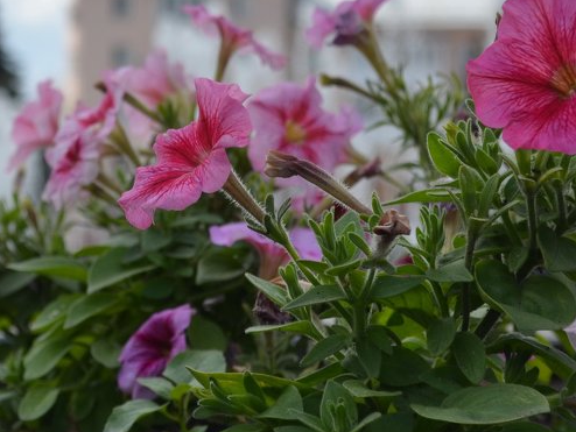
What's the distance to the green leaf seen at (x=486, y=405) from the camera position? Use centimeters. 82.1 centimeters.
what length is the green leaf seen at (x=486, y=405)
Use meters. 0.051 meters.
